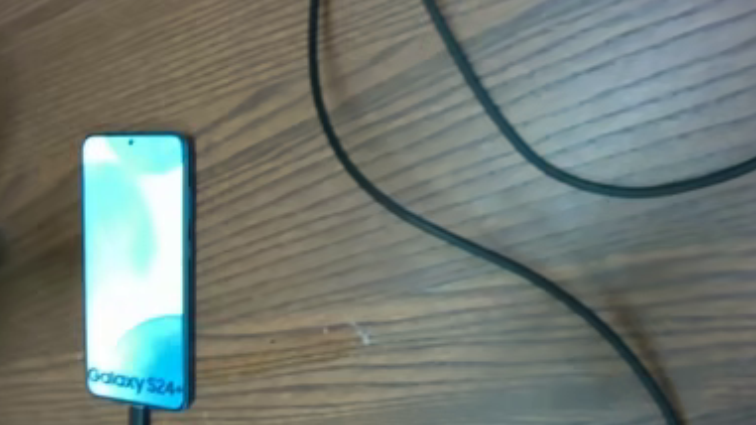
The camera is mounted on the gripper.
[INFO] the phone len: 16 cm
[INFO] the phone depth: 36 cm
